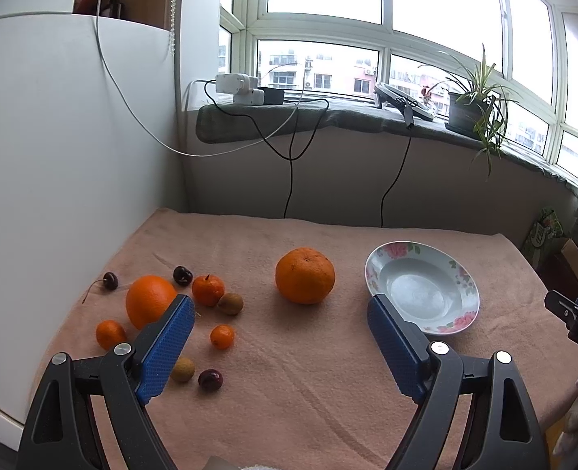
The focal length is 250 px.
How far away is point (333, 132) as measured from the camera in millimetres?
497

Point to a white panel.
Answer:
(63, 163)

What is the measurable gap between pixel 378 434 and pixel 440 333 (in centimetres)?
12.7

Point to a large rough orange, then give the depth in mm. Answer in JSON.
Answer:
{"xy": [305, 275], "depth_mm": 277}

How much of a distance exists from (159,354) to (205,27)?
2.538 ft

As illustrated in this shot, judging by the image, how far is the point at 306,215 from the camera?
0.598m

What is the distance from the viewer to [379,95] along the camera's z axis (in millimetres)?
773

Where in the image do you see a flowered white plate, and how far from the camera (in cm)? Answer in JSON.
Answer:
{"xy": [428, 285], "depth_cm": 32.6}

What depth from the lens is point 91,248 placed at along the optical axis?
0.276 meters

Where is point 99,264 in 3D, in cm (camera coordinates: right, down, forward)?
(-28.5, 4.6, 29.5)

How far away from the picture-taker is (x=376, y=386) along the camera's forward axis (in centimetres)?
20.6

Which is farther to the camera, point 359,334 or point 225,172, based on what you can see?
point 225,172

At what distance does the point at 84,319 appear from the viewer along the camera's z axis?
0.229 metres

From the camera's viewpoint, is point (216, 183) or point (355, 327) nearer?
point (355, 327)

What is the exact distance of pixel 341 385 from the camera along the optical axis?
0.686ft

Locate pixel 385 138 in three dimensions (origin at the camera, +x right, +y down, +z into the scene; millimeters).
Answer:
(217, -212, 496)

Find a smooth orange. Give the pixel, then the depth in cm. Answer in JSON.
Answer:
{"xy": [149, 300], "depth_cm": 22.3}

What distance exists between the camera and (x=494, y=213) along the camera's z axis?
577mm

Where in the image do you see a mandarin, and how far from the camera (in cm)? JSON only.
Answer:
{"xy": [208, 290], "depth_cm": 27.8}

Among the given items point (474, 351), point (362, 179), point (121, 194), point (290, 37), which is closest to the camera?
point (474, 351)

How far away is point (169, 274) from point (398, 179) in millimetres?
515

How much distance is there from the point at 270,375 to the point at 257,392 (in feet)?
0.077
